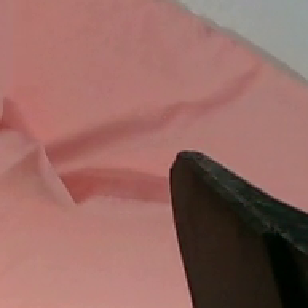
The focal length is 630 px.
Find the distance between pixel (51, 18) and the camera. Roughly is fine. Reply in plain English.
Pixel (51, 18) is at a depth of 0.26 meters.

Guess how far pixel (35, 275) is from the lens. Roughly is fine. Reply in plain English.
The camera is separated from pixel (35, 275) by 0.34 meters.

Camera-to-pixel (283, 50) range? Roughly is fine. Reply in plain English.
Pixel (283, 50) has a depth from the camera of 0.41 meters.

